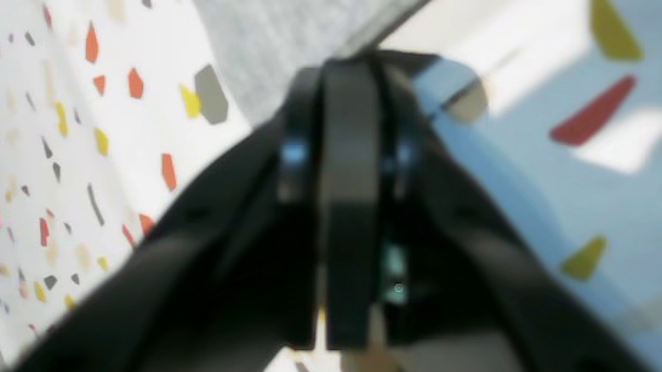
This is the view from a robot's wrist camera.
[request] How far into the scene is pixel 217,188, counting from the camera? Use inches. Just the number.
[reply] 3.6
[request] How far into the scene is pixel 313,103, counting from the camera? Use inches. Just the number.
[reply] 3.8
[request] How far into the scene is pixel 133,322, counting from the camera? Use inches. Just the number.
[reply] 2.7
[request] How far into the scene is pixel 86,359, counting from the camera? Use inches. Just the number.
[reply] 2.6
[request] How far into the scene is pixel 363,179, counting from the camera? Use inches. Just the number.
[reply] 3.5
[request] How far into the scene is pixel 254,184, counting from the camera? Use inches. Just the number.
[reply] 3.6
